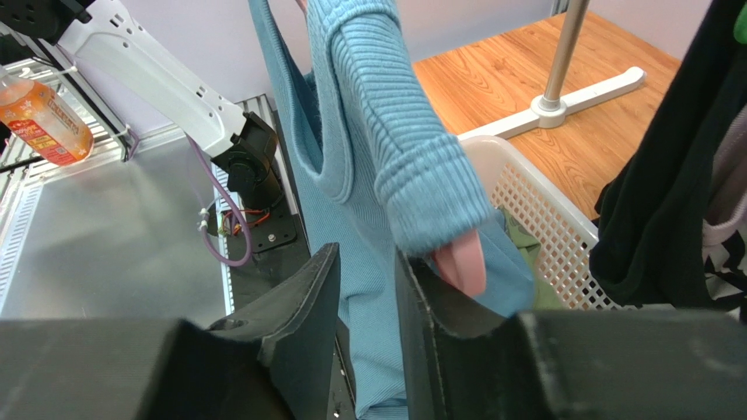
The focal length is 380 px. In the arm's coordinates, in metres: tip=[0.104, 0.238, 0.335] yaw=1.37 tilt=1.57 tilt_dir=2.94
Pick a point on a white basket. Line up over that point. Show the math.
White basket: at (520, 188)
Spot straight below the gripper: (412, 417)
Offset right in the image ≈ 0.154 m
Offset up in the image ≈ 0.232 m
Image right, in the arm's axes = (cos(yaw), sin(yaw)) = (cos(1.37), sin(1.37)) = (0.199, 0.980)
Image up, in the arm's axes = (-sin(yaw), cos(yaw)) = (-0.980, 0.199)
Move = offset right × image right + offset up × image up = 0.154 × (0.199, 0.980) + 0.232 × (-0.980, 0.199) = (-0.197, 0.197) m
Target = tip + move = (0.104, 0.238) + (-0.197, 0.197) = (-0.093, 0.435) m
Distance to move = √((-0.197)² + 0.197²) = 0.279 m
Lined up already (within 0.02 m)? 0.279 ≥ 0.02, so no
